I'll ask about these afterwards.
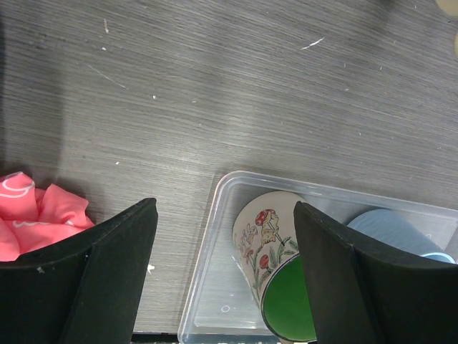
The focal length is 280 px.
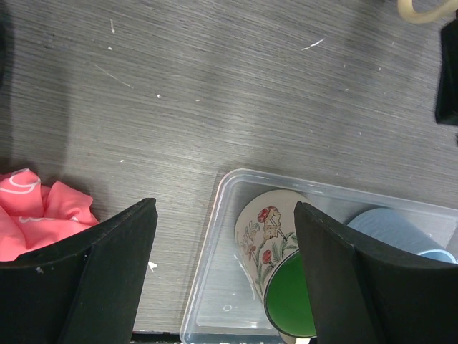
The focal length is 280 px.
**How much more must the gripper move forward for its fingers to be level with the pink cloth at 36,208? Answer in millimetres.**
51

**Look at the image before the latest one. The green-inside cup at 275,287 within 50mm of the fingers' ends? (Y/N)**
N

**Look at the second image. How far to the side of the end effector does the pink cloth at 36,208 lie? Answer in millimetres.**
170 left

